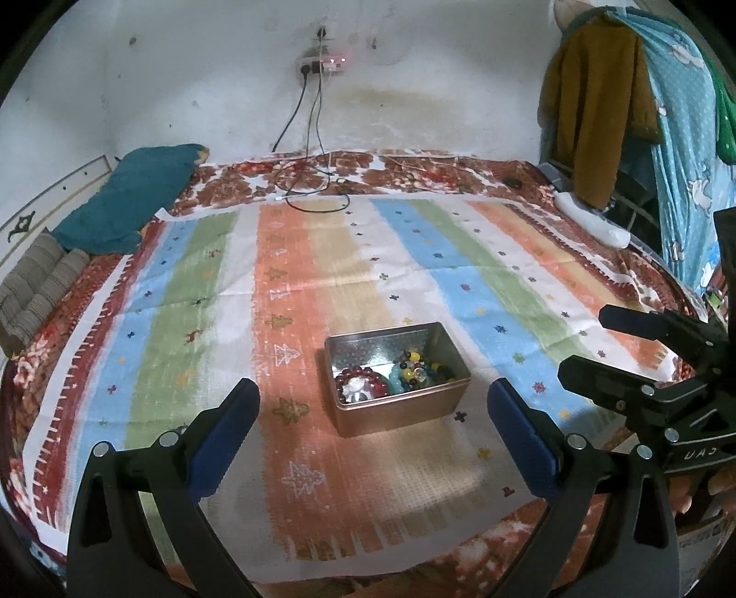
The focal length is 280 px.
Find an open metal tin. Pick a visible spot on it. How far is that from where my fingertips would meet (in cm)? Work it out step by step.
Where the fingertips would meet: at (372, 377), depth ≈ 13.1 cm
Open metal tin: at (405, 416), depth ≈ 27.6 cm
Forward = object depth − fingertip depth = 27.6 − 13.1 = 14.5 cm
Right of the fingertips ≈ 3.4 cm
Down from the fingertips ≈ 8.2 cm
Total distance = √(forward² + right² + down²) = √(14.5² + 3.4² + 8.2²) = 17.0 cm
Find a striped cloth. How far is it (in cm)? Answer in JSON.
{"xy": [294, 294], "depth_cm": 45.1}
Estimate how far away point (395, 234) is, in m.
0.64
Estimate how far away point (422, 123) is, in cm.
101.2
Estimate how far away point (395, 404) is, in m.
0.26
